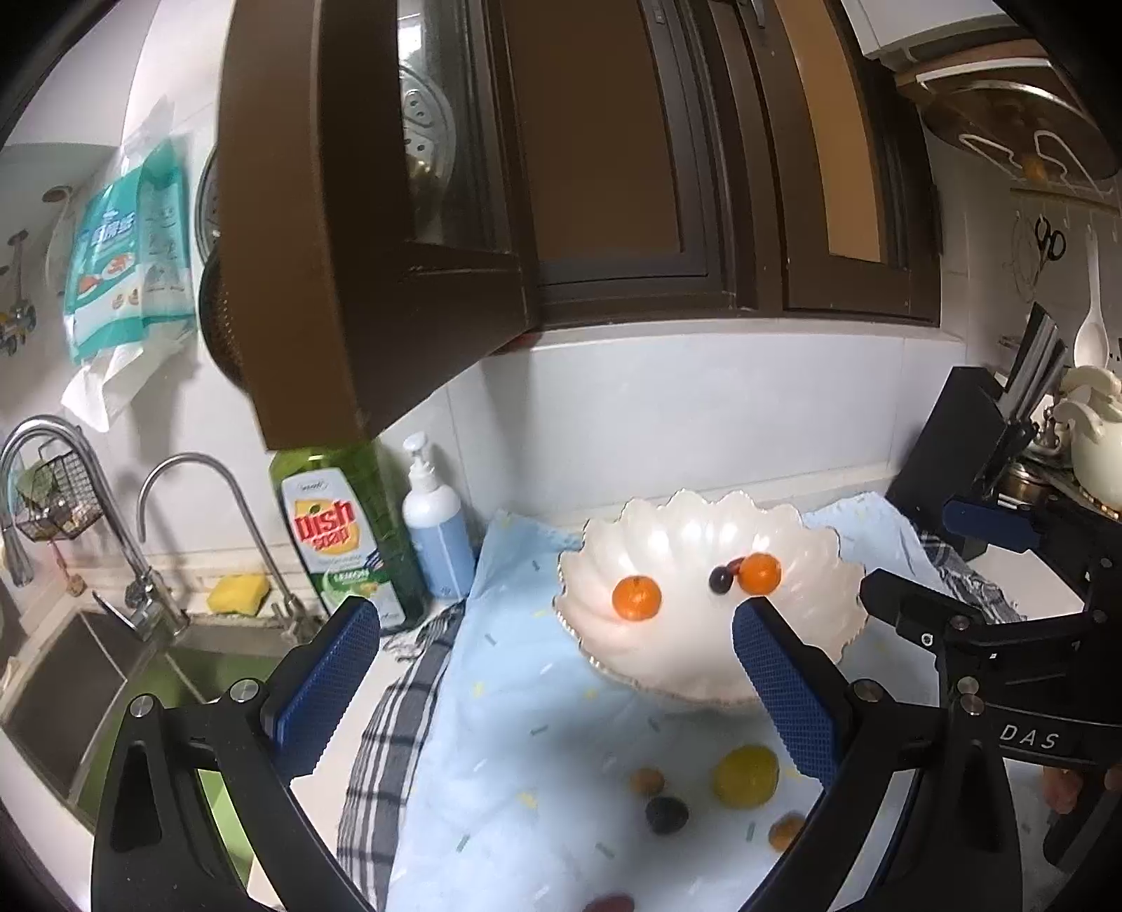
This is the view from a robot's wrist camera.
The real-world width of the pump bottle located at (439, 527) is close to 59 millimeters.
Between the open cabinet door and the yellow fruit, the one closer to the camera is the open cabinet door.
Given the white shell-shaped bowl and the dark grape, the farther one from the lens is the dark grape.
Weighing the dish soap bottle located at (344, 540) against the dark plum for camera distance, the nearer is the dark plum.
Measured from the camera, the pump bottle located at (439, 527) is 402 millimeters away.
